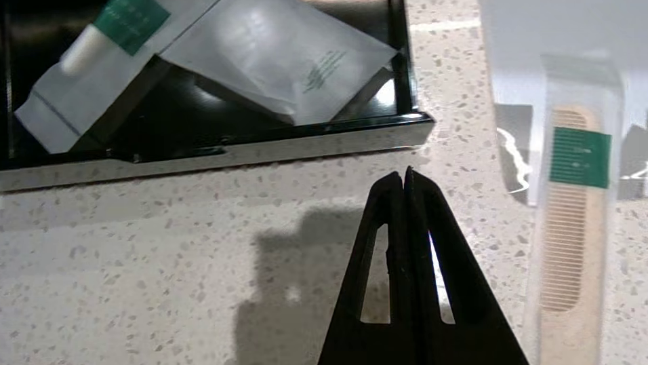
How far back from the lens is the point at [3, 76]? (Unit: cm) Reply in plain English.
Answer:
From the lens, the point at [3, 76] is about 23.7 cm away.
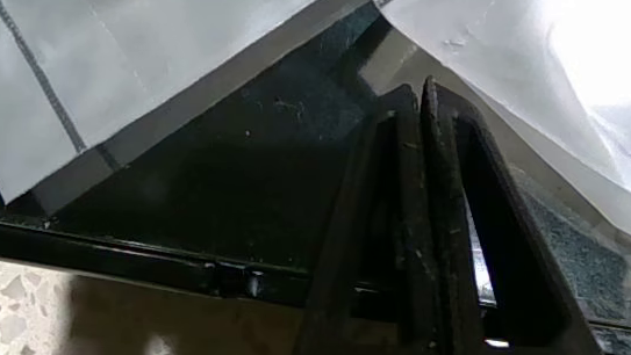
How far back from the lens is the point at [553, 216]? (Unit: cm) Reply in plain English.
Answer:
From the lens, the point at [553, 216] is about 13.7 cm away.
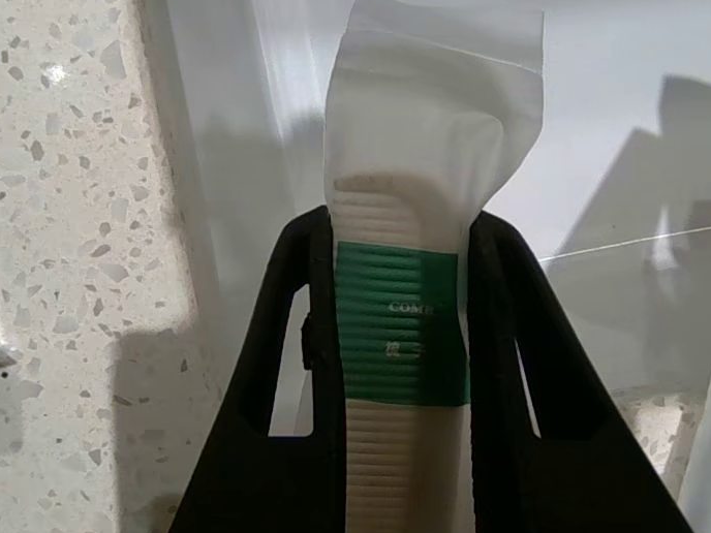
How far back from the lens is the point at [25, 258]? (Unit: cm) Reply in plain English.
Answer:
From the lens, the point at [25, 258] is about 14.6 cm away.
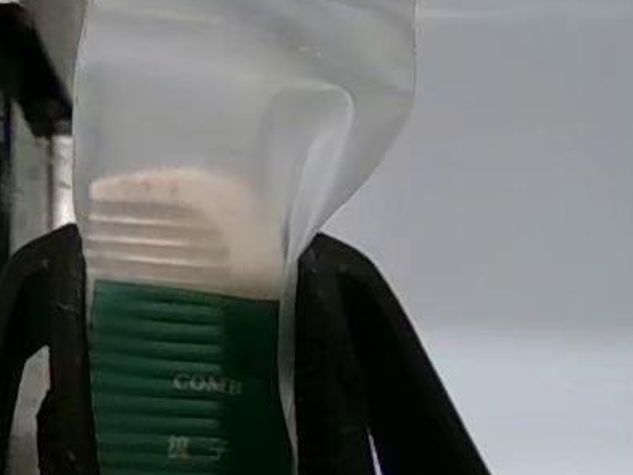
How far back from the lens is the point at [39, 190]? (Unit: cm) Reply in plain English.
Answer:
From the lens, the point at [39, 190] is about 24.4 cm away.
